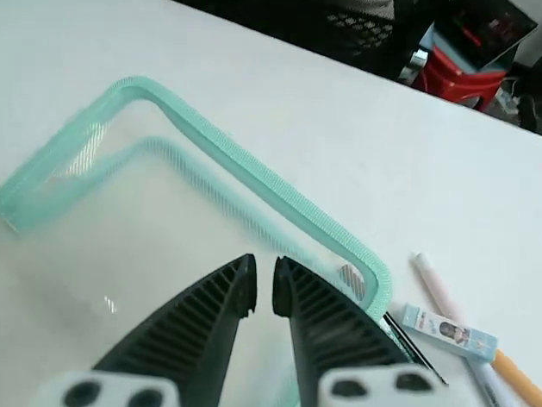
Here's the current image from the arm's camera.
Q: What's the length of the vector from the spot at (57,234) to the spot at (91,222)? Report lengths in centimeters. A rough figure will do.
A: 2cm
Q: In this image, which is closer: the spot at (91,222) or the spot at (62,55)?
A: The spot at (91,222)
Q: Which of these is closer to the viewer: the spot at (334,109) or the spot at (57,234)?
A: The spot at (57,234)
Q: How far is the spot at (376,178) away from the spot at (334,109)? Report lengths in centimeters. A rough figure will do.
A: 9cm
